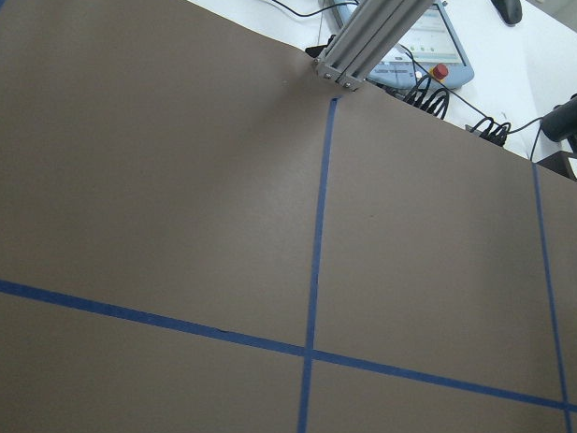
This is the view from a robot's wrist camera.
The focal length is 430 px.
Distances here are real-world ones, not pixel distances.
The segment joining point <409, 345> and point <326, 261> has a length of 14.1 centimetres.
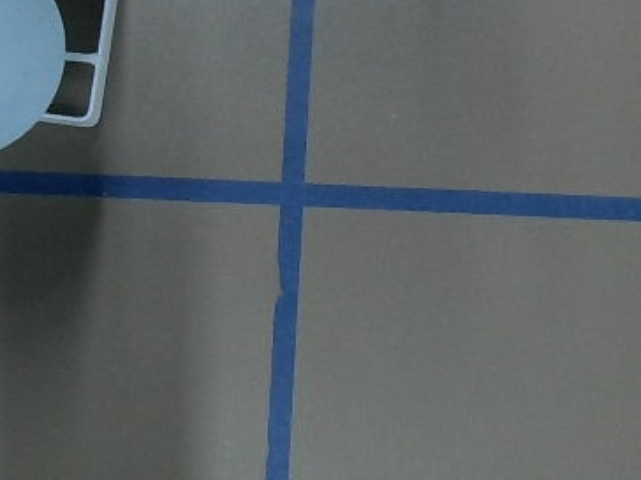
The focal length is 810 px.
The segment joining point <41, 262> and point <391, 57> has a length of 17.5 centimetres.
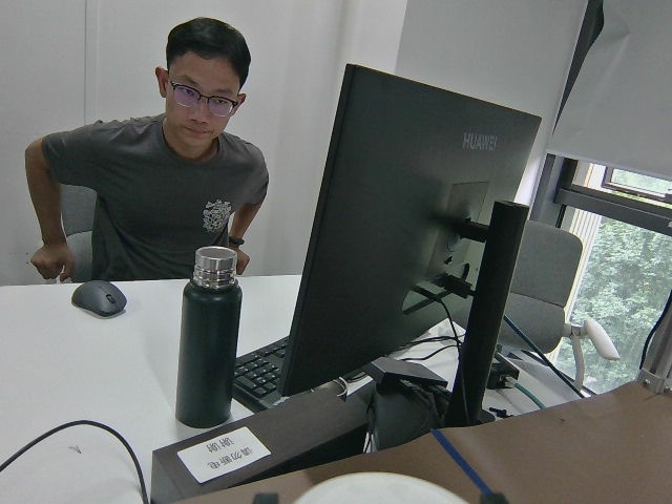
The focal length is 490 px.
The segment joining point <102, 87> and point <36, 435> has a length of 170.5 centimetres.
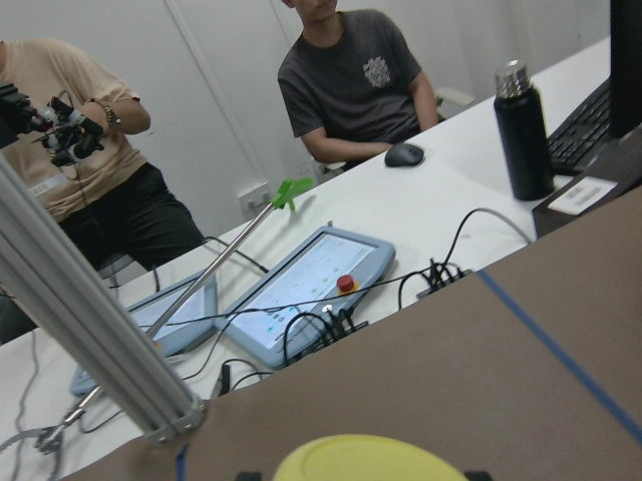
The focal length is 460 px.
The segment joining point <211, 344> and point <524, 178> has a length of 61.8 centimetres.
